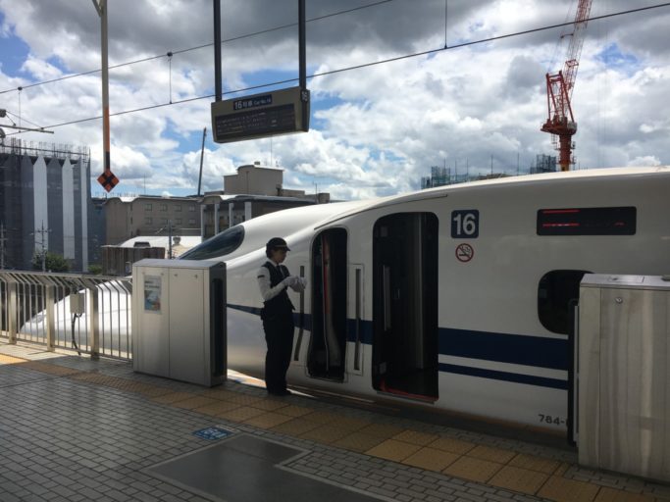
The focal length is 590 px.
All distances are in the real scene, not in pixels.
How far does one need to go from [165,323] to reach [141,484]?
10.7 ft

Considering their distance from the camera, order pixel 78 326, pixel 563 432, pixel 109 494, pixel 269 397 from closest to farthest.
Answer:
pixel 109 494 < pixel 563 432 < pixel 269 397 < pixel 78 326

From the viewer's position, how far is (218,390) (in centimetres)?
717

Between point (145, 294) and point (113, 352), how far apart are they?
6.37 ft

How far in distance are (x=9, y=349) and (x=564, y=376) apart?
8.91m

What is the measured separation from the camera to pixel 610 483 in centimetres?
427

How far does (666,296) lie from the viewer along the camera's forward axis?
13.5 ft

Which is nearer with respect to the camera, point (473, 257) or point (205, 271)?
point (473, 257)

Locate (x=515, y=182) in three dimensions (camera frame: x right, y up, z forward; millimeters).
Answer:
(1683, 636, 5473)

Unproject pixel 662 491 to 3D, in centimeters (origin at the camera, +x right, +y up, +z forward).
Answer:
(231, -170, 414)

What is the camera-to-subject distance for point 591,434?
444cm

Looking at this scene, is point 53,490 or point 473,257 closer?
point 53,490

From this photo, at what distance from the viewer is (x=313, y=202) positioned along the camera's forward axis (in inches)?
2547

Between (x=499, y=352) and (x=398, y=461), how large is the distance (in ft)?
4.64

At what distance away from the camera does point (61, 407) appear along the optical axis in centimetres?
650

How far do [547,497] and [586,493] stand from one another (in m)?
0.28

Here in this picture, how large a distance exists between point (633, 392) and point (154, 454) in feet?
12.7

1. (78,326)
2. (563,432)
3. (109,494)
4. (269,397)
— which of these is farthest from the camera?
(78,326)

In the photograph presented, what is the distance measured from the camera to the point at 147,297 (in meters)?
7.72

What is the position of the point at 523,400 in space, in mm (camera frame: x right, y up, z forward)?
(1700, -1350, 5297)

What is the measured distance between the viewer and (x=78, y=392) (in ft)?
23.3

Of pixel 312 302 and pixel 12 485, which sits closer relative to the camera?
pixel 12 485

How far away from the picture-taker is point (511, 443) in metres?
5.29
